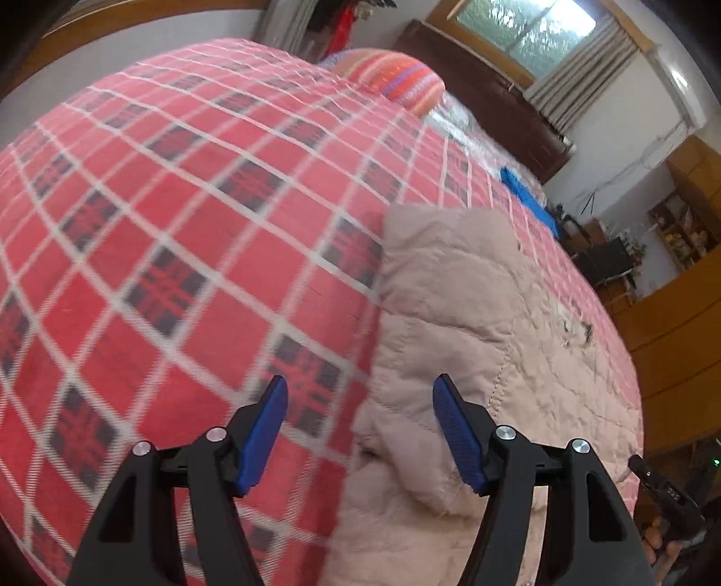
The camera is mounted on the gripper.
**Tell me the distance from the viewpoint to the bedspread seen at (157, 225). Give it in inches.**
Close to 5.4 inches.

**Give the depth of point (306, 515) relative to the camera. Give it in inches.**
Looks like 4.4 inches.

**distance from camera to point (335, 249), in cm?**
That's 18.8 centimeters.

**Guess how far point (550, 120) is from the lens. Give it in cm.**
I'd estimate 145.6 centimeters.

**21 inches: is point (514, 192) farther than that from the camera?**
Yes

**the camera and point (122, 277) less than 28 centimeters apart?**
Yes

